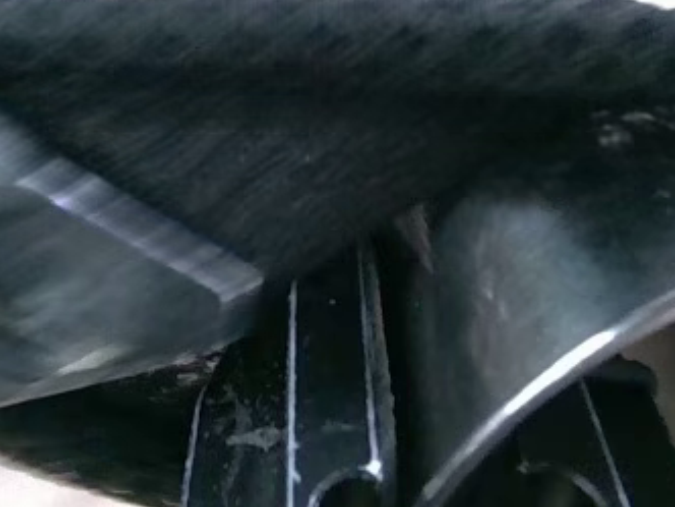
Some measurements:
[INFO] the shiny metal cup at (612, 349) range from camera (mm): 57
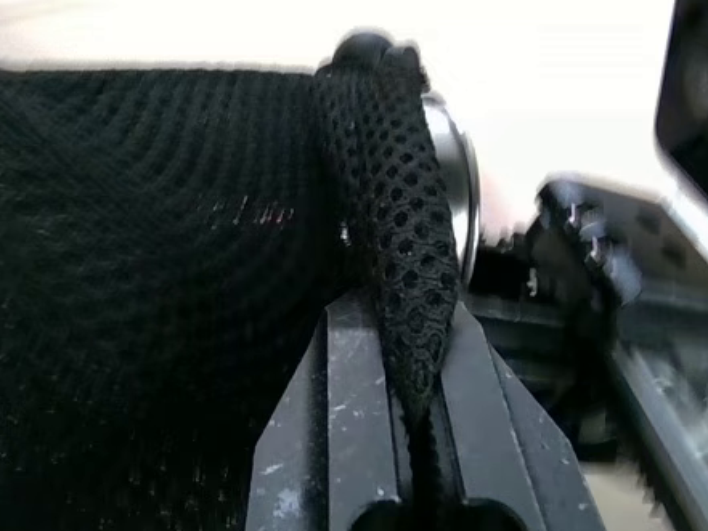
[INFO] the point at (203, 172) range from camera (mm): 120
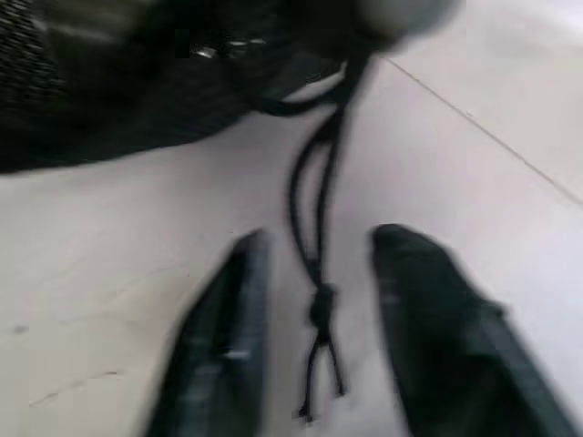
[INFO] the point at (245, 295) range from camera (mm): 68
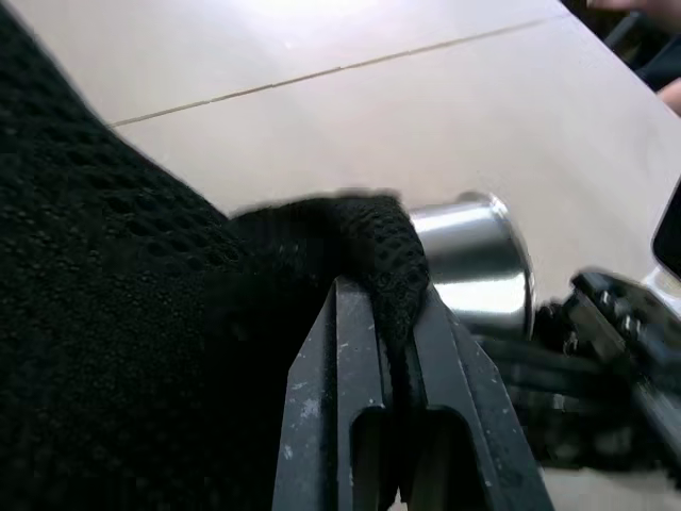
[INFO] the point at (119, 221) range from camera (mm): 78
